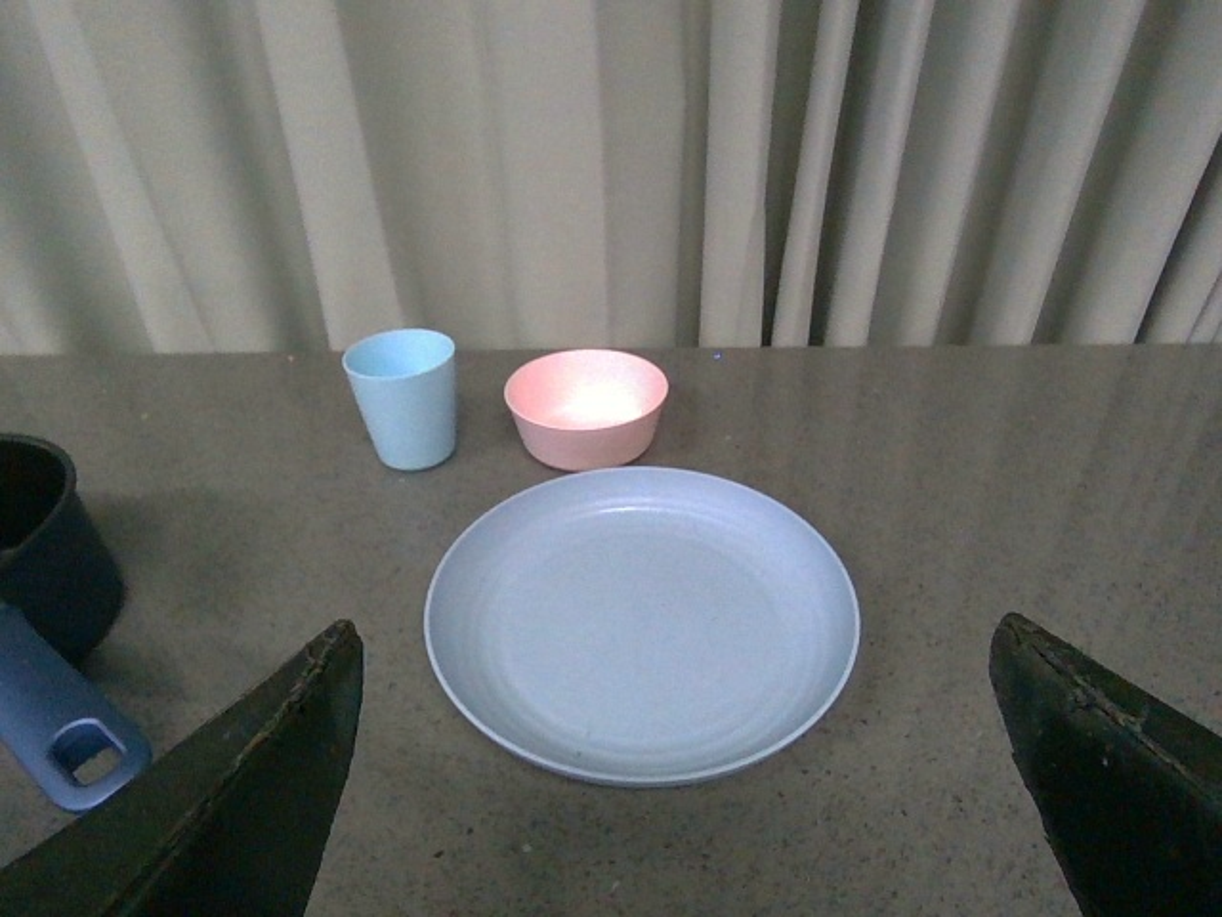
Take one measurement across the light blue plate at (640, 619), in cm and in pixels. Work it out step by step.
Physical size ≈ 21.5 cm
Opposite edges: (424, 626), (860, 626)
Apparent size = 860 - 424 = 436 px
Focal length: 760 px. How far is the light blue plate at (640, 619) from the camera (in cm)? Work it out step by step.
Distance from the camera = focal length · physical size / apparent size = 760 · 21.5 / 436 = 37.5 cm
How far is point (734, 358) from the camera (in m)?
0.686
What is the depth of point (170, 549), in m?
0.476
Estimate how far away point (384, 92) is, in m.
0.599
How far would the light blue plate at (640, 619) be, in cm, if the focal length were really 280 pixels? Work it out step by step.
Distance from the camera = focal length · physical size / apparent size = 280 · 21.5 / 436 = 13.8 cm
